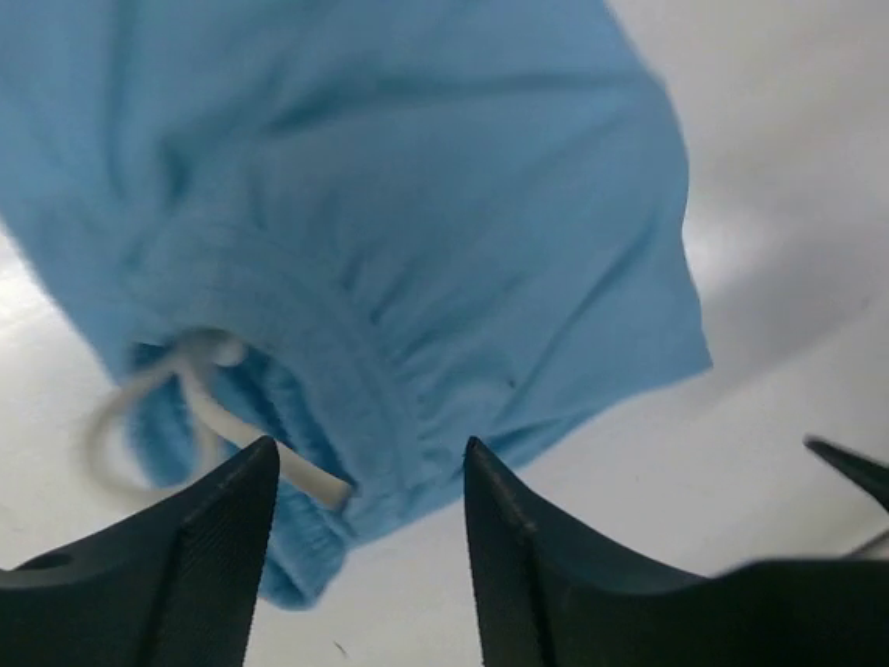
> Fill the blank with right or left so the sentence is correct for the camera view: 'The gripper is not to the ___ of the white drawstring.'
Left
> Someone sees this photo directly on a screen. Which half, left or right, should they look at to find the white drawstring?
Left
